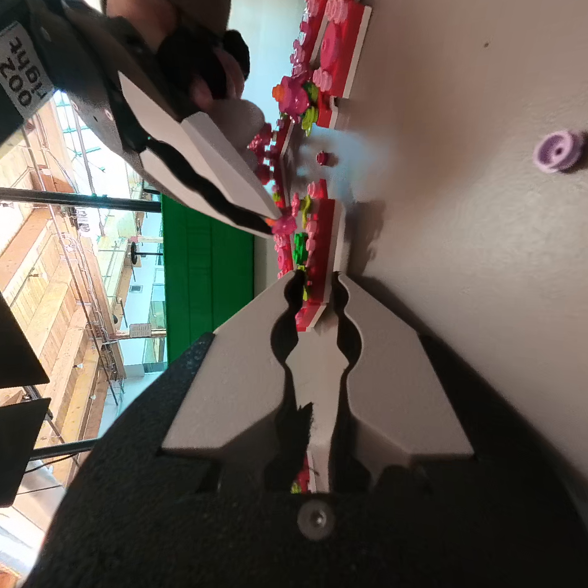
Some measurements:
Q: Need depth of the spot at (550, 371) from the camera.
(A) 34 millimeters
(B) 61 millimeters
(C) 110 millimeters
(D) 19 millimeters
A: B
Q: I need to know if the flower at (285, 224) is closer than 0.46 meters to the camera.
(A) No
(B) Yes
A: B
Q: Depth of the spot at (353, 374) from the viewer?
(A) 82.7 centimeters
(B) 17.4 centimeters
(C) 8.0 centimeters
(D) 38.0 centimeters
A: C
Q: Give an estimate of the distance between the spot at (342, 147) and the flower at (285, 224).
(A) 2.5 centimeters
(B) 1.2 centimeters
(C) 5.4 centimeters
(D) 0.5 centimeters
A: C
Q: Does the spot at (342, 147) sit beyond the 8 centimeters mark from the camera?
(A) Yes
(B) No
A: A
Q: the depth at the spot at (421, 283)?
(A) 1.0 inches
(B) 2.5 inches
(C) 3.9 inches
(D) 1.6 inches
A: C
